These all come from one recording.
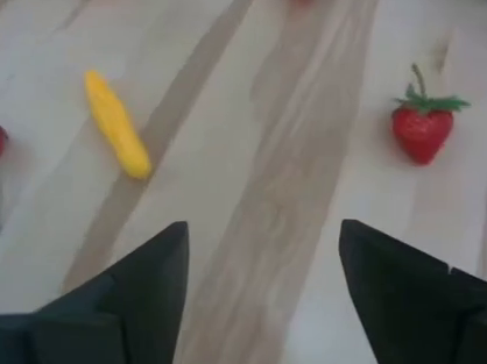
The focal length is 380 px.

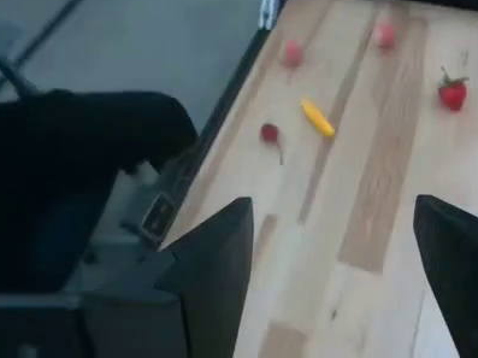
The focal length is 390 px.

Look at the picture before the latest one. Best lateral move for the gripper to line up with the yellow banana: left.
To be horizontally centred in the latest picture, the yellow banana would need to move left.
